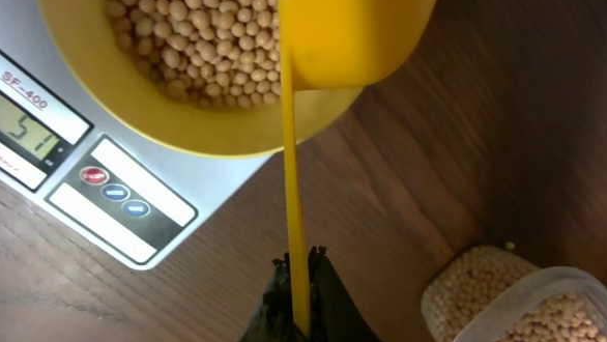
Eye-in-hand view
**Question:** In the actual world, pixel (36, 160) is how far from pixel (118, 191)?
**Answer:** ~44 millimeters

**Question:** Depth-wise, how much farther is pixel (599, 337) than pixel (36, 160)?
**Answer:** The gap is 62 millimeters.

**Question:** I want to know how far pixel (568, 131) is from pixel (264, 105).
**Answer:** It's about 241 millimeters.

**Question:** Which object has the greater depth, pixel (118, 191) or pixel (568, 131)?
**Answer:** I think pixel (568, 131).

**Question:** Report the point-to-point distance between pixel (460, 63) and pixel (599, 337).
**Answer:** That's roughly 208 millimeters.

**Question:** Hey, which is nearer the camera, pixel (524, 180) or pixel (264, 105)?
**Answer:** Closer: pixel (264, 105)

